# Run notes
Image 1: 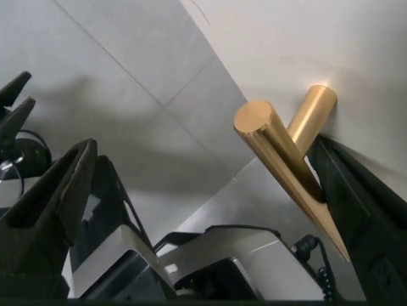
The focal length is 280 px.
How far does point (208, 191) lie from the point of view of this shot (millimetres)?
992

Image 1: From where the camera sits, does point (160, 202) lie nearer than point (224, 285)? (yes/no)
no

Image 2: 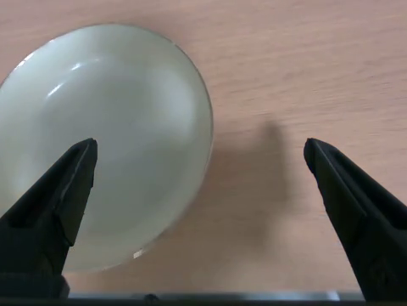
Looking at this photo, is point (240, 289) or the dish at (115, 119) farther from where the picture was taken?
dish at (115, 119)

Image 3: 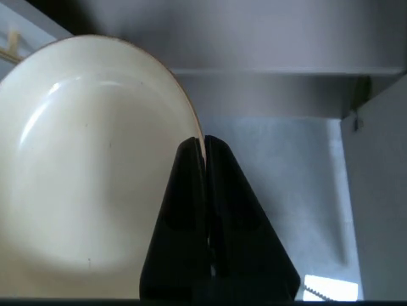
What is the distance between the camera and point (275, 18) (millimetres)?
372

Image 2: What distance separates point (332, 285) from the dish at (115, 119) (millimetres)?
169

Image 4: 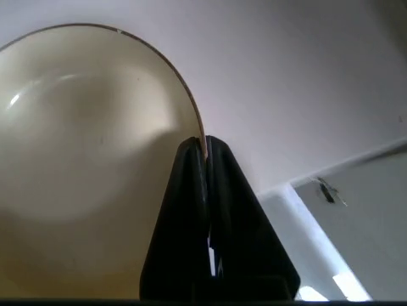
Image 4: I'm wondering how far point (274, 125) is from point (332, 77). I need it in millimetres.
35

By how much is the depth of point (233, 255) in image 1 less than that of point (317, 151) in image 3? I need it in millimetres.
143

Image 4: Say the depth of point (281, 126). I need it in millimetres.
138

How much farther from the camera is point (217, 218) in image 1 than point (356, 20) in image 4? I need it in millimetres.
839

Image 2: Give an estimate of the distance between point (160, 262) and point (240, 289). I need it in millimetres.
50

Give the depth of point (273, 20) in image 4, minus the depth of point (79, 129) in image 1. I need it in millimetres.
-509

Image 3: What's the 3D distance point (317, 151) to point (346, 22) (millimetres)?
497

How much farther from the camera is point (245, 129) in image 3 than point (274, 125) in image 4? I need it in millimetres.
694

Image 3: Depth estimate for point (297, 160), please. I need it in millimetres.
811

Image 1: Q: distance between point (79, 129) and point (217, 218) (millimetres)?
555

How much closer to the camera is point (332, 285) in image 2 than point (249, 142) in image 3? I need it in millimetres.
678

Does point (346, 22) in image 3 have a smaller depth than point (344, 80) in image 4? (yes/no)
no

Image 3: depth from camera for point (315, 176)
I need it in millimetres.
804

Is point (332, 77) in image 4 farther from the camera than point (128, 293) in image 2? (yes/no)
no

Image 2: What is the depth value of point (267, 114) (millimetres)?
198

